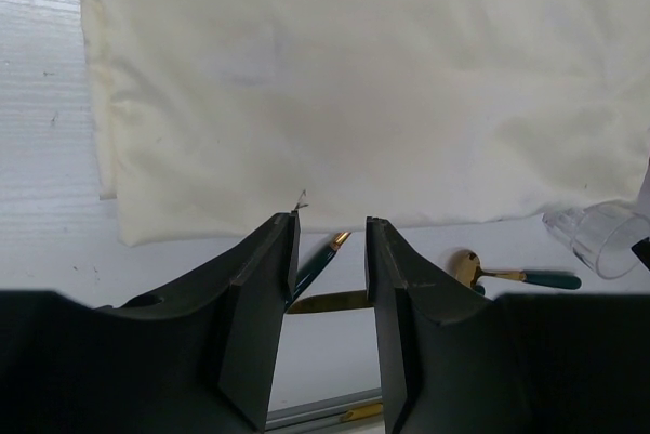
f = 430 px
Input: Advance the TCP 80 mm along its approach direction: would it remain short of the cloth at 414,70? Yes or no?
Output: Yes.
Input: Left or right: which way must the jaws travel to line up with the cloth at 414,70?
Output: Right.
